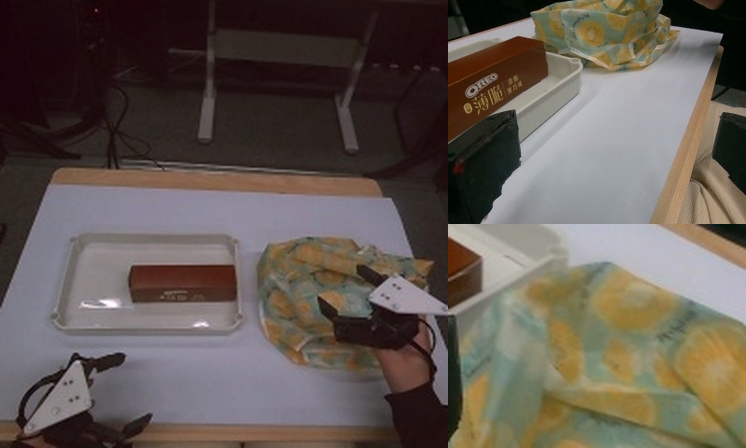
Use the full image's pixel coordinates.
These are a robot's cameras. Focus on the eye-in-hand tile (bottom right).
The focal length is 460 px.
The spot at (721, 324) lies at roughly 246 millimetres from the camera.
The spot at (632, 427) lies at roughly 264 millimetres from the camera.
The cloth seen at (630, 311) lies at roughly 261 millimetres from the camera.
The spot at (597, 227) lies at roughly 446 millimetres from the camera.
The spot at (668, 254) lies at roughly 431 millimetres from the camera.
